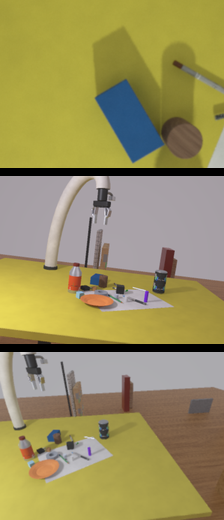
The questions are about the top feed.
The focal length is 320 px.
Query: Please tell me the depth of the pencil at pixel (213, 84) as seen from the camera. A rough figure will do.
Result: The pencil at pixel (213, 84) has a depth from the camera of 0.46 meters.
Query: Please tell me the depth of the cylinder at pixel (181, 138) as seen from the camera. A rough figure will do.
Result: The cylinder at pixel (181, 138) has a depth from the camera of 0.41 meters.
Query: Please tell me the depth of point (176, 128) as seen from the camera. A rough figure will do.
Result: Point (176, 128) has a depth from the camera of 0.41 meters.
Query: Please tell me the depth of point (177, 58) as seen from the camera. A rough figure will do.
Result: Point (177, 58) has a depth from the camera of 0.46 meters.
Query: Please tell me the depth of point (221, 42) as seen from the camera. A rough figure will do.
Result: Point (221, 42) has a depth from the camera of 0.46 meters.
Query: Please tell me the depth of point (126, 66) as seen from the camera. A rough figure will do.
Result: Point (126, 66) has a depth from the camera of 0.46 meters.
